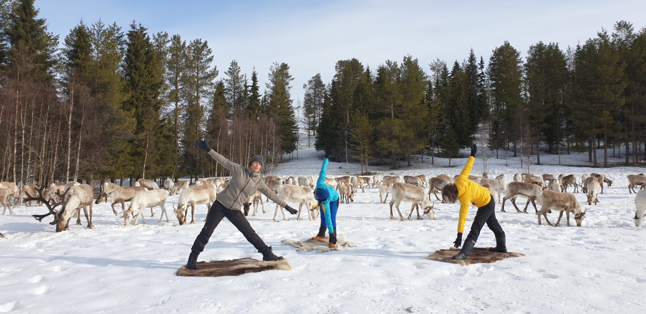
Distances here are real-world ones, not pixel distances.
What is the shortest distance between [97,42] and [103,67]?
2734 mm

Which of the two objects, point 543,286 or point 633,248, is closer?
point 543,286

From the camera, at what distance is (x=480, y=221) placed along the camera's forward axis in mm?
6488

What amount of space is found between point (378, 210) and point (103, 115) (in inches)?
955

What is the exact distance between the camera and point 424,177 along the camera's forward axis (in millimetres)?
30328

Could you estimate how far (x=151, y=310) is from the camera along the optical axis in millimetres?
4281

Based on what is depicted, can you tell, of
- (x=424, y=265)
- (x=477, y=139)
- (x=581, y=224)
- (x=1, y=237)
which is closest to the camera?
(x=424, y=265)

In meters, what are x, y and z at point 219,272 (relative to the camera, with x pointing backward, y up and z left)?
(-5.60, -1.81, 1.62)

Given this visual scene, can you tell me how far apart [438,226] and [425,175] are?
85.3 feet

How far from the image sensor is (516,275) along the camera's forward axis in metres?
5.52

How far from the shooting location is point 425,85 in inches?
1884

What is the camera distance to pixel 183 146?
41.0 m

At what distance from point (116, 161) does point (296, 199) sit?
951 inches

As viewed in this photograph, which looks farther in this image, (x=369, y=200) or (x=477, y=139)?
(x=477, y=139)

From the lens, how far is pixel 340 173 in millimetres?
45031

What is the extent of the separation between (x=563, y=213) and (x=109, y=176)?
32852mm

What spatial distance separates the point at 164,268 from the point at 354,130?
4155 cm

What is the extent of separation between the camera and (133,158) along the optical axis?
32.6 metres

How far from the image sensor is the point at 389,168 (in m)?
48.6

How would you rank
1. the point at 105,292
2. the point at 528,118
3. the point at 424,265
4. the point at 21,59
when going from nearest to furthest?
the point at 105,292 → the point at 424,265 → the point at 21,59 → the point at 528,118

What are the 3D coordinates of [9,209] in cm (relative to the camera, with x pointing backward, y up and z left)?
(-1510, -220, 1325)

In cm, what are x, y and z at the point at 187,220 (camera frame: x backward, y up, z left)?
(-1314, -232, 498)

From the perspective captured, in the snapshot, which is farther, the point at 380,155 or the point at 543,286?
the point at 380,155
